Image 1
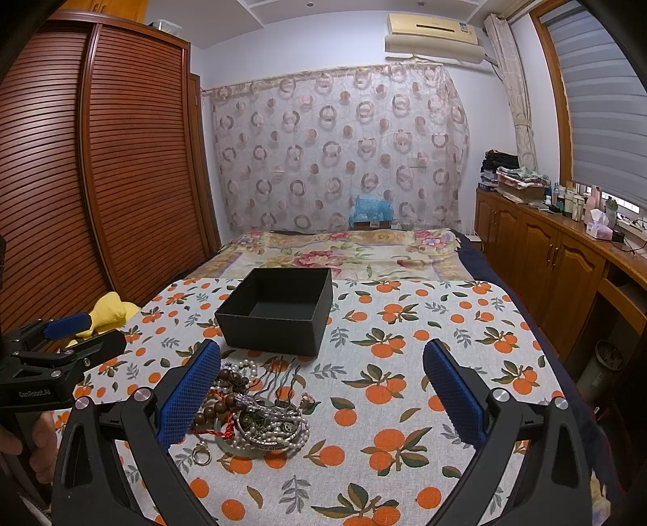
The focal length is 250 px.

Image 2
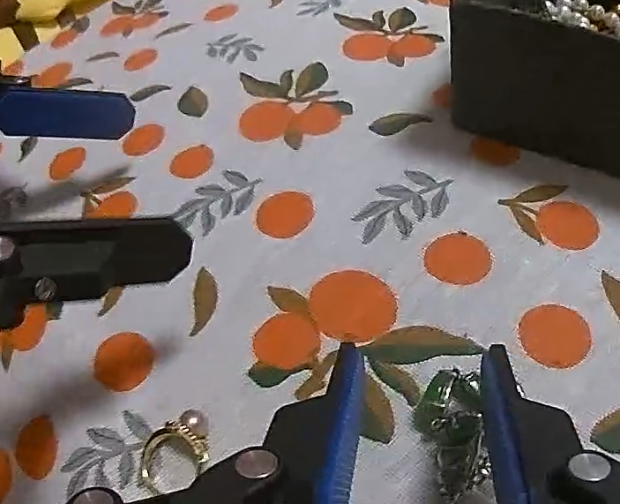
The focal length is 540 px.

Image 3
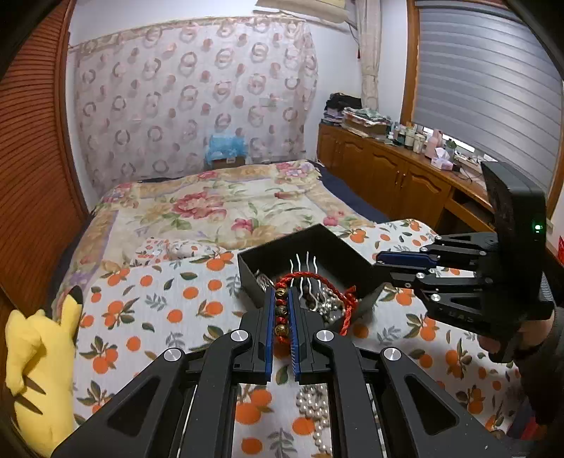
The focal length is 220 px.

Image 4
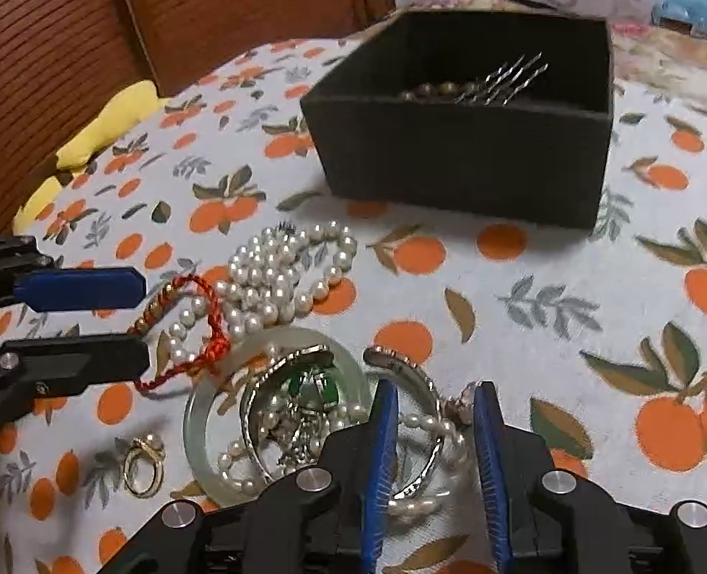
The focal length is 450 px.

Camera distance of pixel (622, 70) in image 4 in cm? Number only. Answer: 80.3
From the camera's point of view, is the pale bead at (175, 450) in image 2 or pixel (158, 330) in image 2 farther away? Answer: pixel (158, 330) in image 2
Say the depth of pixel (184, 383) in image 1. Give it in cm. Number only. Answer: 7.3
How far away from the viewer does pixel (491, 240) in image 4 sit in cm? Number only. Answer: 17.7
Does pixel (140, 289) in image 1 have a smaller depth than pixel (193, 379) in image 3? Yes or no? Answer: No
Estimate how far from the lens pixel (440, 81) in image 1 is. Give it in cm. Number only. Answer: 147.0
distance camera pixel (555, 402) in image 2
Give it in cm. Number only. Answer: 13.0
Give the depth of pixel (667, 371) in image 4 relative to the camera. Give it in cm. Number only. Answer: 12.0
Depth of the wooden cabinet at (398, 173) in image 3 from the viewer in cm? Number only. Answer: 131.7
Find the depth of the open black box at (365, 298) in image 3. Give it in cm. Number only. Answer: 20.5
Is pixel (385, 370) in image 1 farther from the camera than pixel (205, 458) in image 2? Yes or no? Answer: Yes
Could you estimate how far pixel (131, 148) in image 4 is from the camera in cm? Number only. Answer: 34.8
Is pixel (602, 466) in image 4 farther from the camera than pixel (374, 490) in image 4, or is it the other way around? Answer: pixel (602, 466) in image 4
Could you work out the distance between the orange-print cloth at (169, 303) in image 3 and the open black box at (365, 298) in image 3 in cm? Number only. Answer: 23.5
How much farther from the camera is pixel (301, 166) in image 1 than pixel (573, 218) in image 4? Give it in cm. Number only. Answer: 187.0
